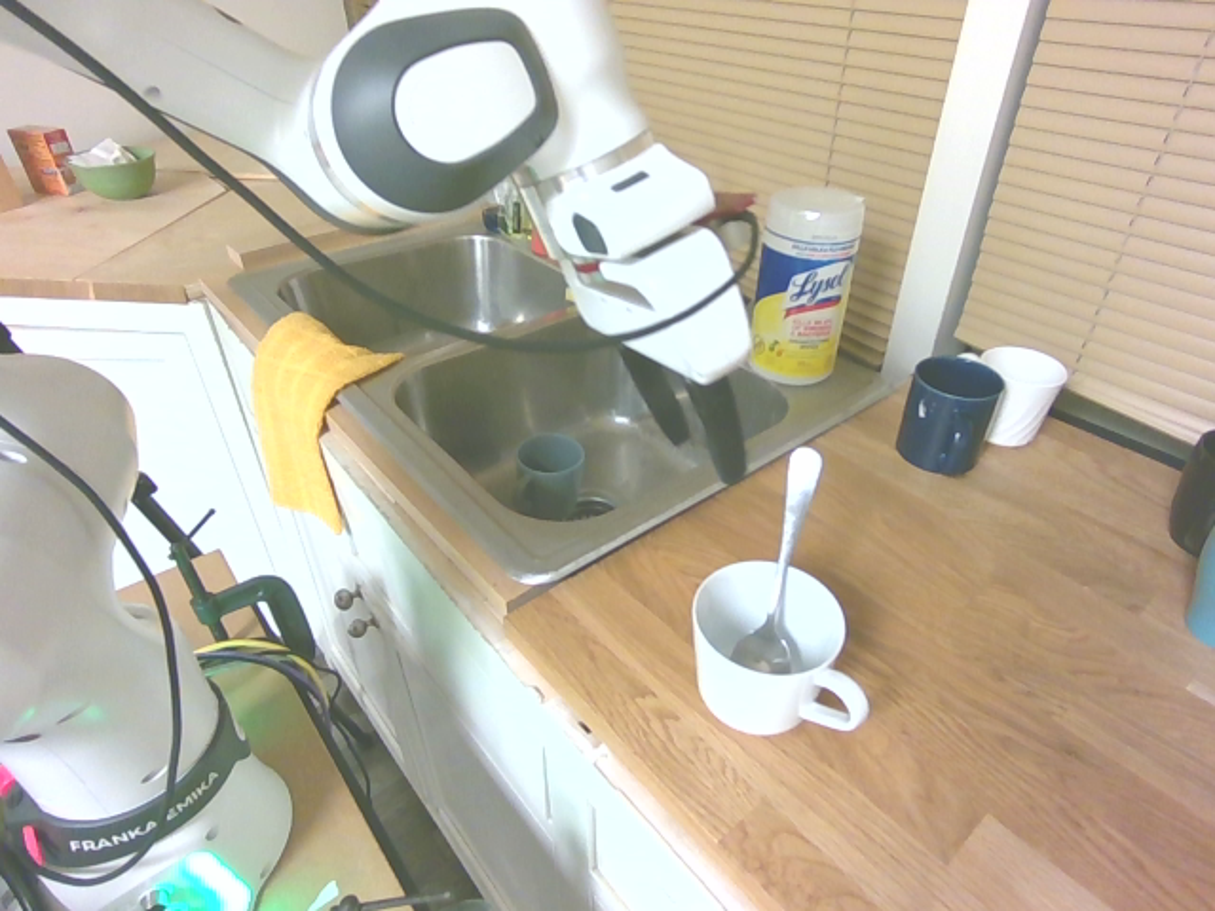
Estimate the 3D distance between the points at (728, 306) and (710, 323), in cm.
1.3
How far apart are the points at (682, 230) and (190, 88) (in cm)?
26.0
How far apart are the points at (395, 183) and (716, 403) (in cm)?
22.0
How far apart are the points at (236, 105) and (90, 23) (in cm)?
6.8
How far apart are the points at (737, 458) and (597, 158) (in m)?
0.203
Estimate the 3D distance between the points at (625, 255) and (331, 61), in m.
0.164
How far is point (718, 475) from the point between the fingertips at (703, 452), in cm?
4.7
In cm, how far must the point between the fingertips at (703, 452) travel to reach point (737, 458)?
5.0
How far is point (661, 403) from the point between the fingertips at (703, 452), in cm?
5.1
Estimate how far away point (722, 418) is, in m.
0.464
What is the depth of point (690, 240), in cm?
38.5
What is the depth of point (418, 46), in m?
0.323
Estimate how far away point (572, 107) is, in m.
0.389
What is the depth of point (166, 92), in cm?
37.3
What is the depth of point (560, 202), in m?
0.407
